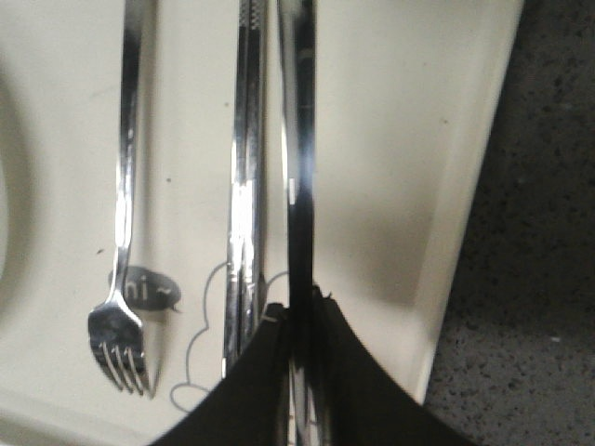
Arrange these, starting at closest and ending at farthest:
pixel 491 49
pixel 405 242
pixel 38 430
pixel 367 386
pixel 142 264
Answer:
pixel 367 386, pixel 491 49, pixel 405 242, pixel 142 264, pixel 38 430

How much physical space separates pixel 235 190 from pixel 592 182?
11.7cm

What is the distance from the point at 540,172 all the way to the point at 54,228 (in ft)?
0.60

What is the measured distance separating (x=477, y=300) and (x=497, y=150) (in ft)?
0.17

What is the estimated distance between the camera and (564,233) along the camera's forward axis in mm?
147

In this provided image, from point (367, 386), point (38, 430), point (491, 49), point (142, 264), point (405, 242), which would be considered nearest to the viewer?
point (367, 386)

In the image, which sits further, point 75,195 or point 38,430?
point 38,430

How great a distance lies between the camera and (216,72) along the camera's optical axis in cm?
16.1

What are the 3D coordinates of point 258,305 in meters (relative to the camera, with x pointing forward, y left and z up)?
(0.174, 0.014, -0.035)

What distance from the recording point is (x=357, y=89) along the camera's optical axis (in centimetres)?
15.1

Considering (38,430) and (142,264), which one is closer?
(142,264)

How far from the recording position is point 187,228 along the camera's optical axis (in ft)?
0.58

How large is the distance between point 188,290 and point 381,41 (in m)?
0.12

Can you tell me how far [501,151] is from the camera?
0.15 metres

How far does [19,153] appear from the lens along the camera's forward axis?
0.19m

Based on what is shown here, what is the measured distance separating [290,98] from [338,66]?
1.51 inches

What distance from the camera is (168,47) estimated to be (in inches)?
6.44

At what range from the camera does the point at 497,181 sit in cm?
14.8

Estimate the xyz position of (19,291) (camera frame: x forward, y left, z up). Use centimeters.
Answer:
(20.0, 11.9, -3.4)

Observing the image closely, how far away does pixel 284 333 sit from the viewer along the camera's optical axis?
0.316 ft

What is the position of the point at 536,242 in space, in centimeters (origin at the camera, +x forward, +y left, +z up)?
(14.9, -7.8, -1.0)

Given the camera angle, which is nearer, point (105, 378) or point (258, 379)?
point (258, 379)

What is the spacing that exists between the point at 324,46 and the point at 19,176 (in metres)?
0.13
